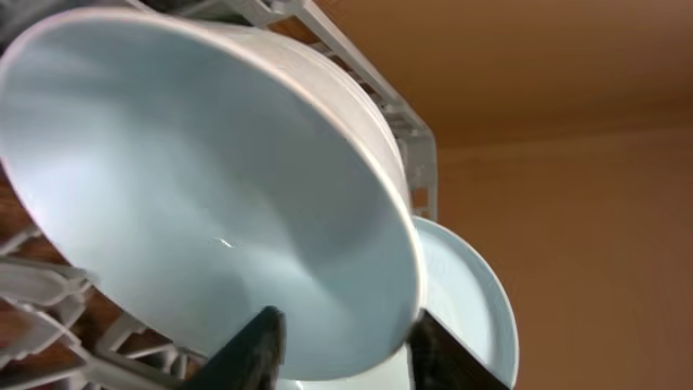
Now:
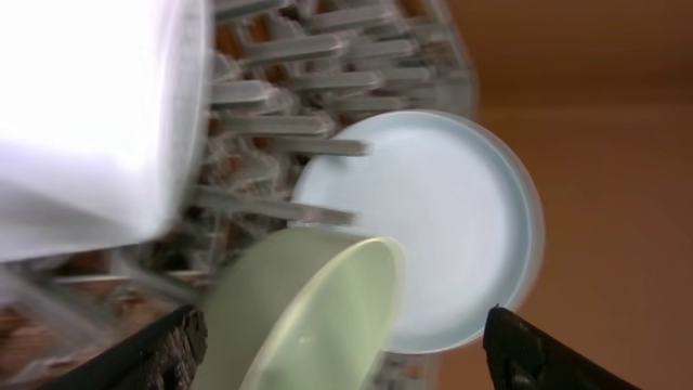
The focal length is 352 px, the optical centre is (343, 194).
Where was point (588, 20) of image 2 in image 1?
[533, 72]
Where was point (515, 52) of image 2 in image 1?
[470, 102]
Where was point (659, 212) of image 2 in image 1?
[632, 238]
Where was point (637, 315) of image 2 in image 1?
[630, 346]
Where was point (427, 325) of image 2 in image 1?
out of view
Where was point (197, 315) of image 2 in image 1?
on the gripper
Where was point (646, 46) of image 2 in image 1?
[590, 87]
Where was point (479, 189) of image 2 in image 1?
[452, 280]
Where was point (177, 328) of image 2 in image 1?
on the gripper
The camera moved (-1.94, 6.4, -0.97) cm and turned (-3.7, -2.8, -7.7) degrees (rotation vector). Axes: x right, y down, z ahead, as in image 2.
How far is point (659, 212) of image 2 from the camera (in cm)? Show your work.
Same point in image 1: (632, 238)
Lens distortion: small
Corrected for the turn = (632, 238) rotated by (3.7, 2.8, 7.7) degrees = (652, 257)
Shift in y = 257 − 212 = 45 px
Pixels from centre = 257 − 194 = 63 px
Depth = (focal length × move down − pixels from centre × move ahead) / shift = (352 × 6.4 − 63 × (-0.97)) / 45 = (2252.8 − (-61.11)) / 45 = 2313.91 / 45 = 51.4 cm
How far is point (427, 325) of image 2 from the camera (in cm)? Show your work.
Same point in image 1: out of view, so can't triangulate
Estimated depth ≈ 26.7 cm
